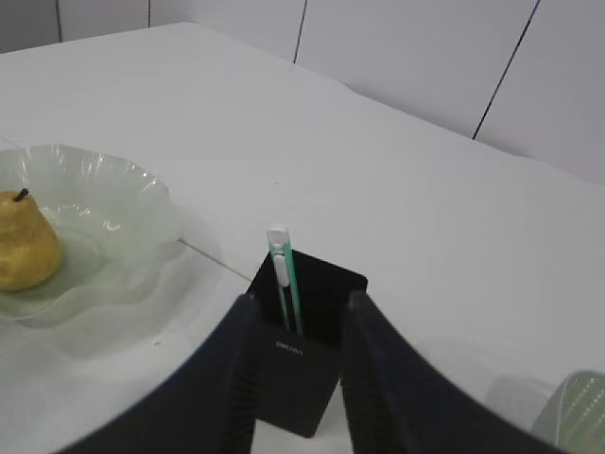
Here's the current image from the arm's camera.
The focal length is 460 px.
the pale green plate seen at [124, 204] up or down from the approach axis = Down.
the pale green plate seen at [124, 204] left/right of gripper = Left.
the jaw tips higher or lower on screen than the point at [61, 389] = Higher.
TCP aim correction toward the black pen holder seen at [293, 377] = Left: 2 millimeters, down: 151 millimeters.
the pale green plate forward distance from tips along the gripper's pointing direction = 329 millimeters.
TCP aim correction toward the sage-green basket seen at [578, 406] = Right: 200 millimeters, down: 192 millimeters.
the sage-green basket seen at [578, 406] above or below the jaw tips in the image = Below.
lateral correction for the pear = Left: 207 millimeters.
